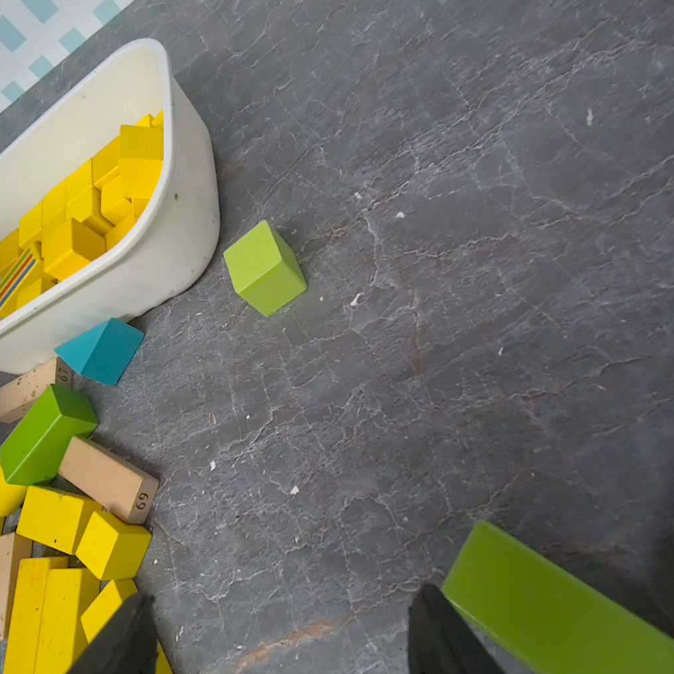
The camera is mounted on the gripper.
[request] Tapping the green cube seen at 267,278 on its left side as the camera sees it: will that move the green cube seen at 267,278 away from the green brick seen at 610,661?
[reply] no
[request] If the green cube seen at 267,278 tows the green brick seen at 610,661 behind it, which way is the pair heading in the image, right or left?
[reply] left
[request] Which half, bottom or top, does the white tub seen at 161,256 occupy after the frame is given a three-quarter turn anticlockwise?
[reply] top
